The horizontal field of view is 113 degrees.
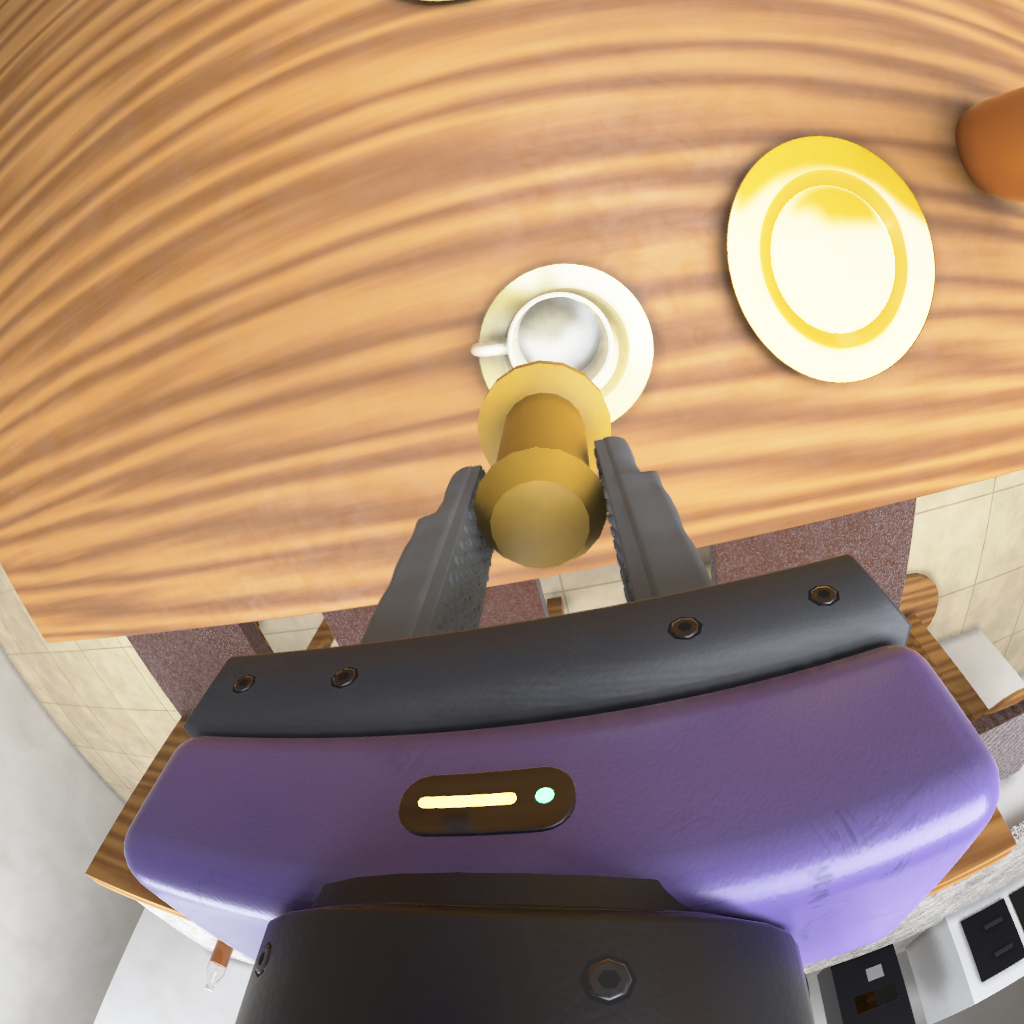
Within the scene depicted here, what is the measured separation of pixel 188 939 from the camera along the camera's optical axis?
1480mm

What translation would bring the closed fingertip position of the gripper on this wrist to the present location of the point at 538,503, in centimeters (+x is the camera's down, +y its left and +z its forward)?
(0.8, 0.4, -4.5)

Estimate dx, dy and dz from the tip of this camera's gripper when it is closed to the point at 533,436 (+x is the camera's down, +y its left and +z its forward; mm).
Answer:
(-14, 5, -18)

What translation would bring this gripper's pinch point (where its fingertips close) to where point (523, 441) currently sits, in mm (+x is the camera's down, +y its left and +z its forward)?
(-12, 8, -19)

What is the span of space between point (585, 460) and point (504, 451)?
0.088 ft

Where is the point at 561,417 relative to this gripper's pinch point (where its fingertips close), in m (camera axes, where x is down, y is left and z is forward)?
(-0.024, -0.007, 0.004)

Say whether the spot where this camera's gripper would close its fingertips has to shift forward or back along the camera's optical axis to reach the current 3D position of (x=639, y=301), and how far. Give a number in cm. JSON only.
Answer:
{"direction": "forward", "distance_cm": 27.7}

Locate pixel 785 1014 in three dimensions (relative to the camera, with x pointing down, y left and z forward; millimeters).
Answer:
(41, -22, 24)

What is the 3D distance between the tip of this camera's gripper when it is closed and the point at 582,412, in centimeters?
5.1

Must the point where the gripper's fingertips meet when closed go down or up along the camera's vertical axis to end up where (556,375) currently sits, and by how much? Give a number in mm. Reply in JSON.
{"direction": "up", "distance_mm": 47}

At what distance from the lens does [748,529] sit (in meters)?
0.559

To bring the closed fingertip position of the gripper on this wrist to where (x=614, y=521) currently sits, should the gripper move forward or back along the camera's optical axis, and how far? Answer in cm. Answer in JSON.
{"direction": "back", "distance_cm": 6.0}

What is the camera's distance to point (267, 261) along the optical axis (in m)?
0.460

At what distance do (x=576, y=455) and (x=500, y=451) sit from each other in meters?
0.029

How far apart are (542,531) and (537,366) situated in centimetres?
9.9

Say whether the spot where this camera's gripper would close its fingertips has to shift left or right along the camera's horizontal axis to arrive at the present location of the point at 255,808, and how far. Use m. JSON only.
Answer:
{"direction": "left", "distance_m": 0.043}

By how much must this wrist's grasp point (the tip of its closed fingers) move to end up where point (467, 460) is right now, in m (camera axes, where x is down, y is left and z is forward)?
(-0.044, 0.058, 0.361)

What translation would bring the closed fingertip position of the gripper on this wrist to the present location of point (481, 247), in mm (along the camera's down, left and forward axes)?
(-240, 40, 264)

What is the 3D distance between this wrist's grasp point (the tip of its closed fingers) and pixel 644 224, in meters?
0.374

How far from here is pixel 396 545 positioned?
597 millimetres
